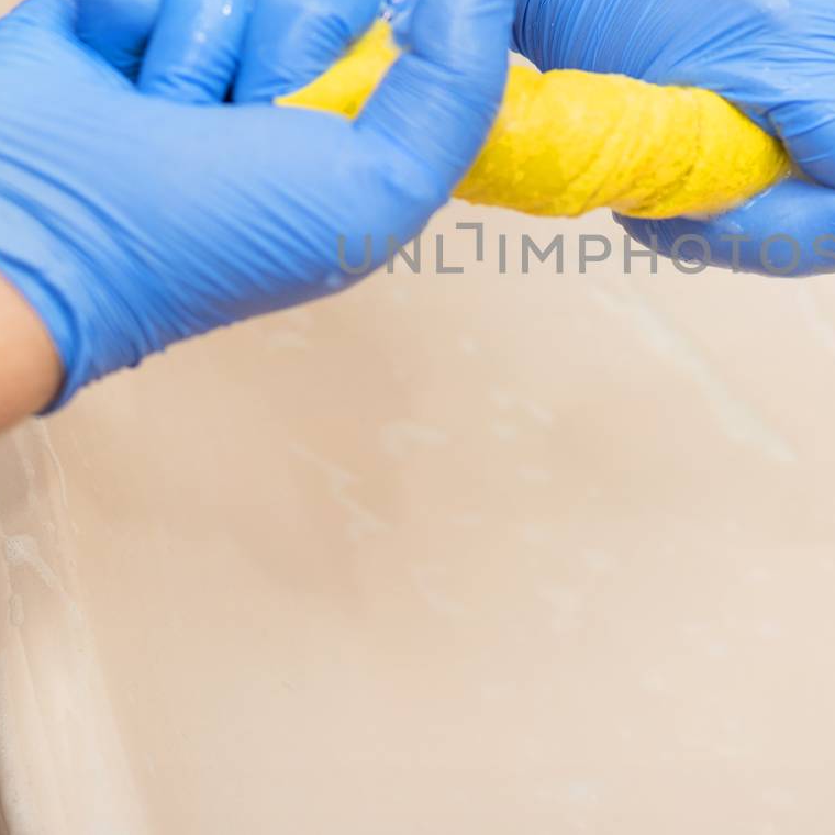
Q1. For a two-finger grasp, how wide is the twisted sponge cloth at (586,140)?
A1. about 1.4 in

